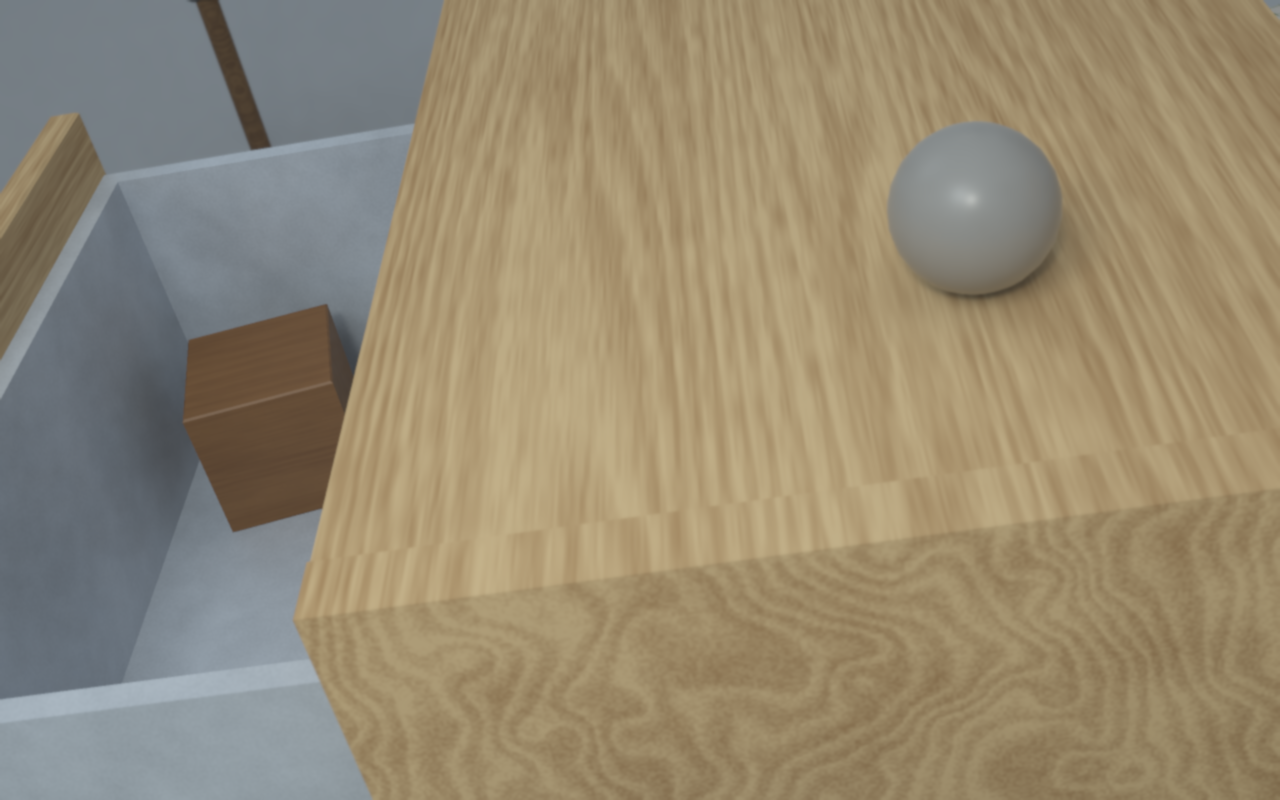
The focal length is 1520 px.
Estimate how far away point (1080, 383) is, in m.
0.328
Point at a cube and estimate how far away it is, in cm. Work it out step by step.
Location: (268, 413)
Opposite edges: (248, 324), (298, 514)
Apparent size = √((298 - 248)² + (514 - 324)²) = 196 px
Physical size ≈ 7.9 cm
Depth = focal length × physical size / apparent size = 1520 × 7.9 / 196 = 61.3 cm
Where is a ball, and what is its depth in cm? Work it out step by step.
Location: (974, 207)
Opposite edges: (912, 270), (1036, 146)
Apparent size = √((1036 - 912)² + (270 - 146)²) = 175 px
Physical size ≈ 3.9 cm
Depth = focal length × physical size / apparent size = 1520 × 3.9 / 175 = 33.9 cm
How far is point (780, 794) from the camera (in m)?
0.347
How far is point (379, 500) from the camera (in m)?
0.339
